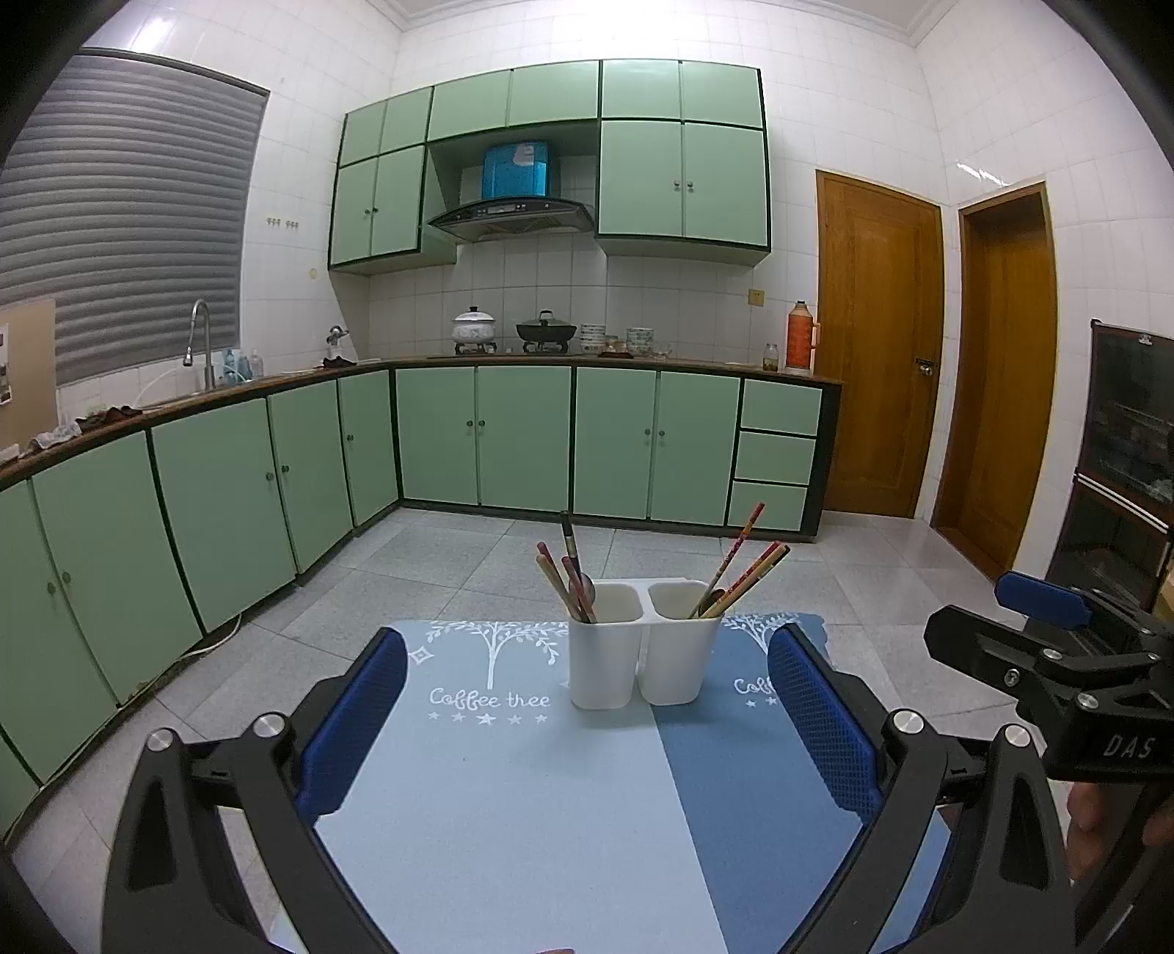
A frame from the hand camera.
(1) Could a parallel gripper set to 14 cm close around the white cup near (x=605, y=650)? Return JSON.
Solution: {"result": true}
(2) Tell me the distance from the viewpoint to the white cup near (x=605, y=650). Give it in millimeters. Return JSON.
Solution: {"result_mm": 406}
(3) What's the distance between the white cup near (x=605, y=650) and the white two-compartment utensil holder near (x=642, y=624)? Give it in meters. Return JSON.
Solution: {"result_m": 0.044}
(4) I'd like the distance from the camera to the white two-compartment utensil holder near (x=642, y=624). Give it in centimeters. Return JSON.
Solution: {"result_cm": 39.7}
